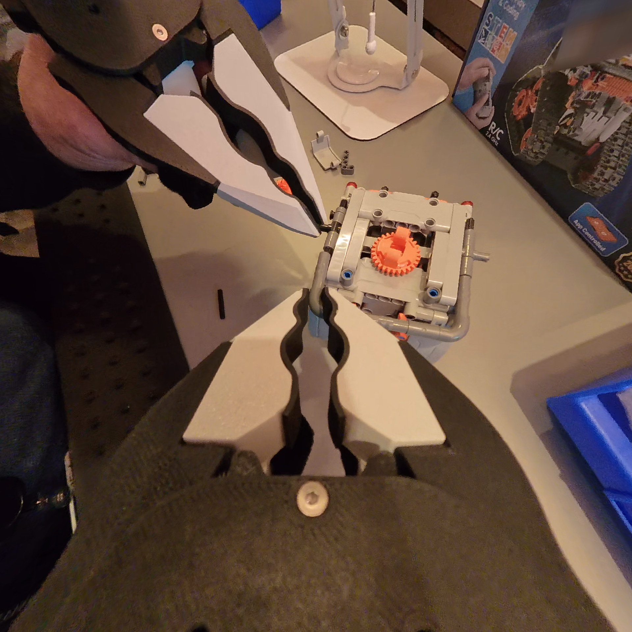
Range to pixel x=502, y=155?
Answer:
321 mm.
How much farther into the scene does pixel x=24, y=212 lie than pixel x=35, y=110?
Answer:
156 mm.
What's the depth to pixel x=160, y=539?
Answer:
44 mm.
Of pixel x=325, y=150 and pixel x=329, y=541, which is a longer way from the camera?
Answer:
Pixel x=325, y=150.
